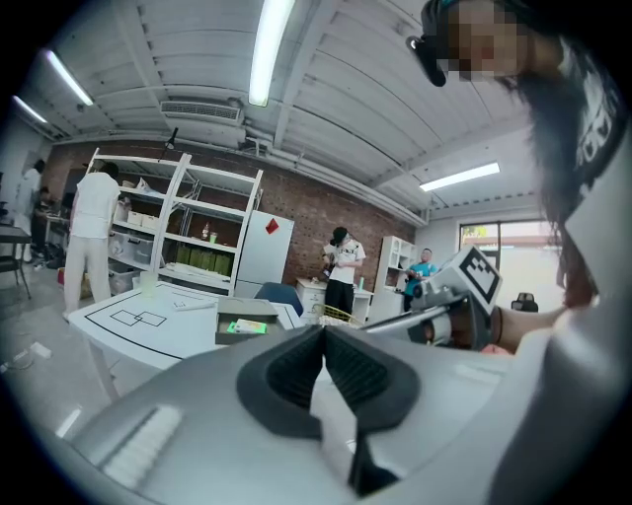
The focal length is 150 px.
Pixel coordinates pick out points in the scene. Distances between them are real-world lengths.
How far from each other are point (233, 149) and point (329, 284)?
2571mm

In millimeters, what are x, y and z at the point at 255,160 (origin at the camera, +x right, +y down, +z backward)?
(-1068, -1549, -2163)

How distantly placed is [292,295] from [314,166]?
1.916 metres

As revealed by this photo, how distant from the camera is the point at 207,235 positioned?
1.519 metres

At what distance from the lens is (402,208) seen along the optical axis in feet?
9.212

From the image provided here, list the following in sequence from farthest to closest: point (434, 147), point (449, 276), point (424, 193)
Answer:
point (424, 193), point (434, 147), point (449, 276)

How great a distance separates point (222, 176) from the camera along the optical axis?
4.872 ft

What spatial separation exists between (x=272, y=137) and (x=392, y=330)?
2.578 m

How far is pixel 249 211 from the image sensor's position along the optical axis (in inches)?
62.13

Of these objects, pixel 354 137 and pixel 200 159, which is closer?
pixel 354 137

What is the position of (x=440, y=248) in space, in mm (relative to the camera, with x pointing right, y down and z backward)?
(2961, -98, -3027)

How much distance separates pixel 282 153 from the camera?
1916 millimetres

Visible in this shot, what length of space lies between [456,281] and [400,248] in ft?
10.683

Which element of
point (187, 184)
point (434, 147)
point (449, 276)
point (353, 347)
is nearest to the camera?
point (353, 347)

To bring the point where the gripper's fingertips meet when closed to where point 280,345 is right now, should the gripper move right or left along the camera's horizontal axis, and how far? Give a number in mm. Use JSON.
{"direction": "left", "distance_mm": 29}

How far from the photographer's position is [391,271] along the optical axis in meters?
3.236

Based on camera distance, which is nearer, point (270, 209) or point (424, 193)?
point (270, 209)

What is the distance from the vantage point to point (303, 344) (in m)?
0.077

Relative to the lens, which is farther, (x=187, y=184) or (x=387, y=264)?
(x=387, y=264)

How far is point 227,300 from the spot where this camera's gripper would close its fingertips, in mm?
644

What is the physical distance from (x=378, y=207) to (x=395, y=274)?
1618 millimetres

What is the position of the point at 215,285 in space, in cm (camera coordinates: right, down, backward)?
(-115.5, 37.7, -145.6)

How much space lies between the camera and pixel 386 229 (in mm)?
3227

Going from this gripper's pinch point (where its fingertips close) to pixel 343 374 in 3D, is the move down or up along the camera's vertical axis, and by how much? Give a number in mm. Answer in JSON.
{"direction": "down", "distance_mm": 22}

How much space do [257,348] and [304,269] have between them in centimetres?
246.9

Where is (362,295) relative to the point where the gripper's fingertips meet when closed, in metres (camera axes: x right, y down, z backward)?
(0.702, 0.648, -2.188)

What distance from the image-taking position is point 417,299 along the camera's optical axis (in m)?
0.174
